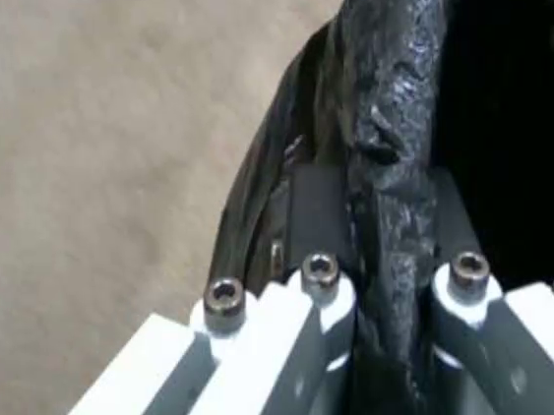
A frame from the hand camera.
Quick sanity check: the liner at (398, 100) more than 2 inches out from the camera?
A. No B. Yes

B

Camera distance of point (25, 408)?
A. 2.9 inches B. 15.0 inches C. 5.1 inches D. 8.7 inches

B

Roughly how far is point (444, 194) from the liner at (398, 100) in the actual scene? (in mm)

20 millimeters

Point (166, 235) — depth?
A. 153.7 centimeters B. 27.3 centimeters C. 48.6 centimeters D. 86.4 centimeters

C

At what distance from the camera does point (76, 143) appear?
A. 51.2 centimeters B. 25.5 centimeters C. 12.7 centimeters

A

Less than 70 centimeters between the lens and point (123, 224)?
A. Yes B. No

A

